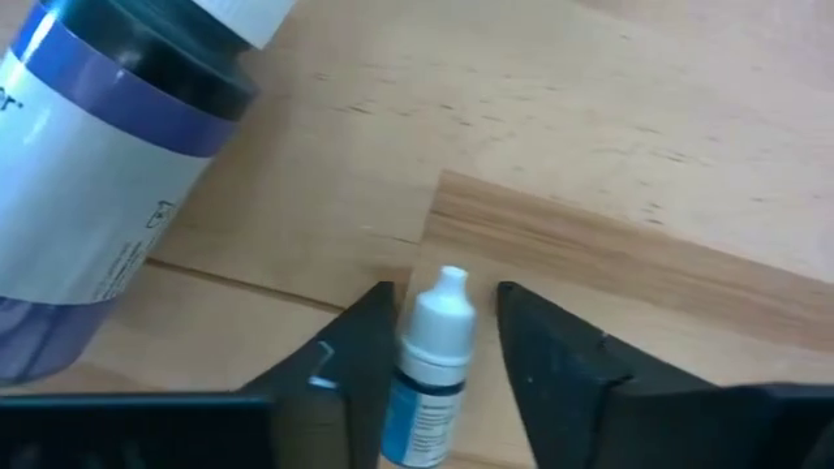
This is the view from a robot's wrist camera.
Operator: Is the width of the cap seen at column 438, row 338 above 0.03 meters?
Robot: no
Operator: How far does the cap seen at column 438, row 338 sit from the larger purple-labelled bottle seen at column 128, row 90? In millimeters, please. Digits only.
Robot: 75
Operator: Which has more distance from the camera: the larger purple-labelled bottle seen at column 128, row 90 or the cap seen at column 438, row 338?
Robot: cap
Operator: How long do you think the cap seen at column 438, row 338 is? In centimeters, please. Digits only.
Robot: 2.8
